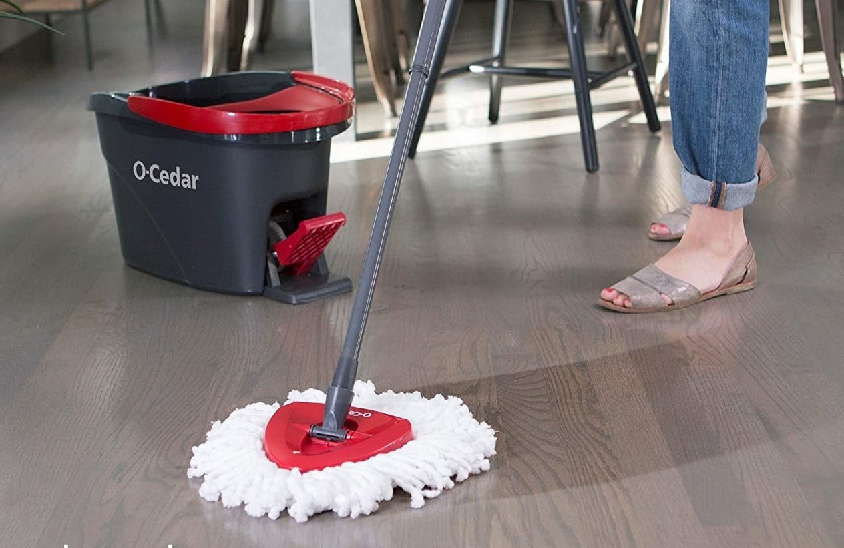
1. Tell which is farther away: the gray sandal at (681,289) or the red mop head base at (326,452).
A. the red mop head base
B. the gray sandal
B.
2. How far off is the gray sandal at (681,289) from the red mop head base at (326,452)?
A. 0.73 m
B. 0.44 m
A.
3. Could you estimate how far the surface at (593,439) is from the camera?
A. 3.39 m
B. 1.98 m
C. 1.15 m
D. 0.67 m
B.
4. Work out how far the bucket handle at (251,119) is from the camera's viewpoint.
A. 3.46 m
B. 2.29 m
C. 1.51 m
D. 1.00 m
B.
